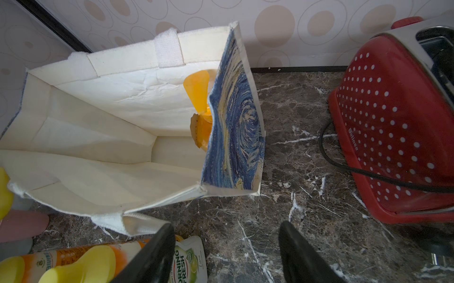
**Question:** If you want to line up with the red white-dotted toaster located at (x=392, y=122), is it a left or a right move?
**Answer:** right

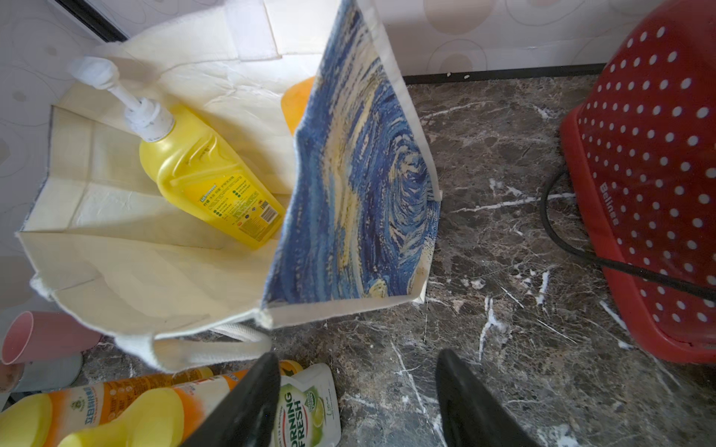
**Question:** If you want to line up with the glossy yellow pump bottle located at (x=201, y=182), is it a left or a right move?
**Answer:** left

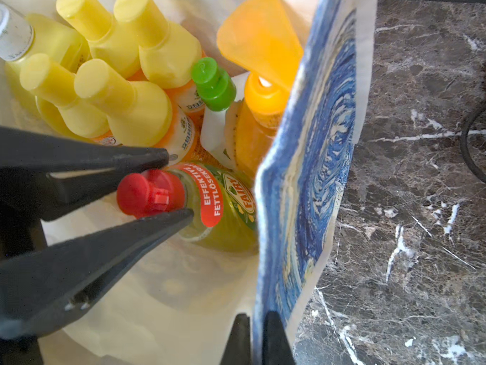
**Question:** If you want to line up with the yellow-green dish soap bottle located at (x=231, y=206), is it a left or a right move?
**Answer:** left

